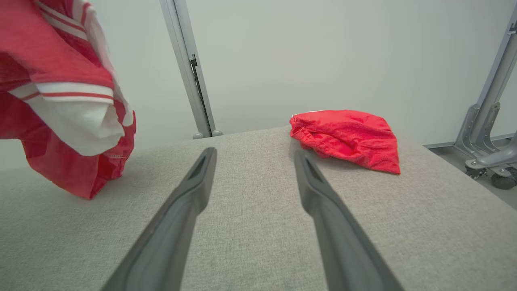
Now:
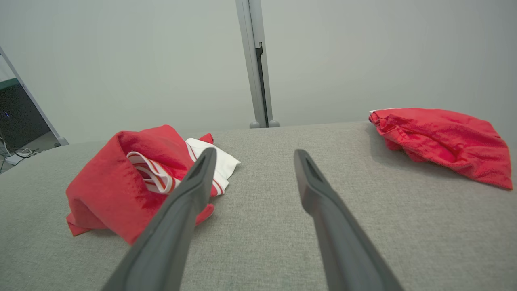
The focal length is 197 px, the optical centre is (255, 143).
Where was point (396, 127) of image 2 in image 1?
[302, 128]
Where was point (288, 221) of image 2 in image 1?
[201, 229]
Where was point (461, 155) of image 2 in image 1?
[356, 148]
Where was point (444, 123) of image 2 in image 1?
[342, 121]
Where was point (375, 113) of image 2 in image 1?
[294, 117]
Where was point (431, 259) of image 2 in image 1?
hidden
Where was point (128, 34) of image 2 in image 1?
hidden
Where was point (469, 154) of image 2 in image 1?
[362, 147]
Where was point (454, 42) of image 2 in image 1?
[365, 51]
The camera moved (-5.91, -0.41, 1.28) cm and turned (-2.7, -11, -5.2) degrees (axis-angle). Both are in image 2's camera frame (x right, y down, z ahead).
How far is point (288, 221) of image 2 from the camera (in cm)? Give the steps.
In image 1: (201, 229)
Lens distortion: small
Corrected for the turn = (201, 229) rotated by (2.7, 11, 5.2) degrees = (234, 212)
Disparity in x = 234 - 288 = -54 px
Pixels from centre = 234 - 255 = -21 px
Depth = (focal length * move right - pixels from centre * move ahead) / disparity = (197 * (-5.91) - (-21) * 1.28) / (-54) = (-1164.27 - (-26.88)) / (-54) = -1137.39 / (-54) = 21.1 cm
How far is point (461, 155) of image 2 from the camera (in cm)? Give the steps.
In image 1: (356, 148)
Lens distortion: too large to triangulate
Depth ≈ 21.7 cm
